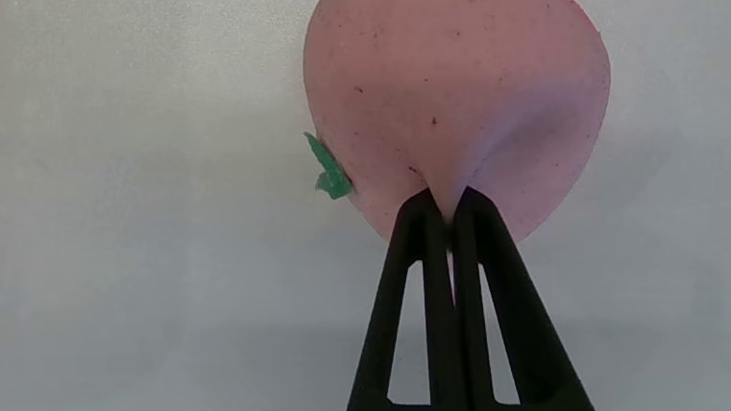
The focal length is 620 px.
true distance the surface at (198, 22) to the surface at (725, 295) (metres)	0.16
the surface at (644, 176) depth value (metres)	0.17
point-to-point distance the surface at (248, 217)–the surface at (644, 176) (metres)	0.11
